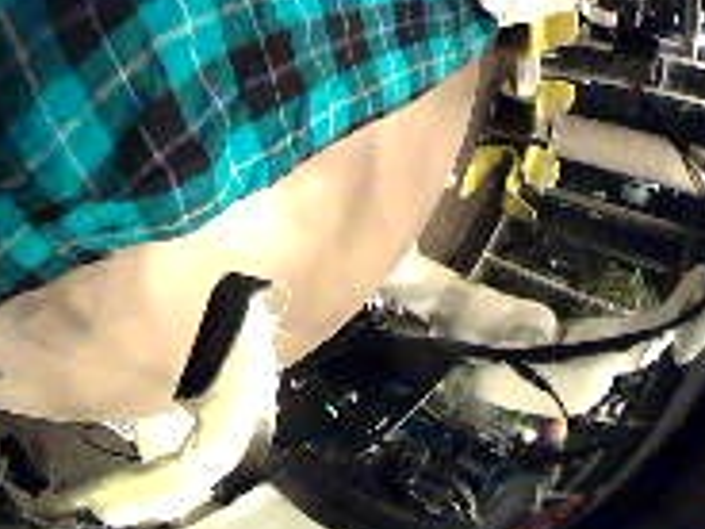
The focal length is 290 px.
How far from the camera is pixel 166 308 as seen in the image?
204mm

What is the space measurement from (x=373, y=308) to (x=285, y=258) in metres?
0.40

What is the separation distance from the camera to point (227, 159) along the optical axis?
13.7 cm

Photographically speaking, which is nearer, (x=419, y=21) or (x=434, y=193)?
(x=419, y=21)

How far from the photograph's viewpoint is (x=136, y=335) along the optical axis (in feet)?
0.66

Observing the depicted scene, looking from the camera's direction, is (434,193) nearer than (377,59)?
No

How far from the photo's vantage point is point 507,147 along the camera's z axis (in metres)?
2.54

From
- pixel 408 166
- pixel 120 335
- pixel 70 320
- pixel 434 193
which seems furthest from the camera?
pixel 434 193

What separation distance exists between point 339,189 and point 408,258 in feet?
1.01

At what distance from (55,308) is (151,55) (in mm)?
179

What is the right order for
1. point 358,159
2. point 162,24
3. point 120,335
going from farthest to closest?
point 358,159 → point 120,335 → point 162,24

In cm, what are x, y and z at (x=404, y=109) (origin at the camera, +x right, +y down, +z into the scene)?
(6.1, -15.3, 28.1)

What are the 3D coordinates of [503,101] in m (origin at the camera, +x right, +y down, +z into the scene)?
(1.743, -1.488, 2.757)

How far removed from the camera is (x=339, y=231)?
302mm

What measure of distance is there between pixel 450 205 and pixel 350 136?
8.862ft

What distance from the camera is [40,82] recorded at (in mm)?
56

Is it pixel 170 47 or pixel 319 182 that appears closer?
pixel 170 47

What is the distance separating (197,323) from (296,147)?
0.17 meters

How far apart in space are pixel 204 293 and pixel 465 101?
427 millimetres

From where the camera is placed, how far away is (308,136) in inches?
6.93

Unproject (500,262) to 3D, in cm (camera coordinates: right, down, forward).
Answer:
(189.7, 14.0, 392.7)

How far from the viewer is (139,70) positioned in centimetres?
8.3

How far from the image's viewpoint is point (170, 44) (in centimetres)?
8.6
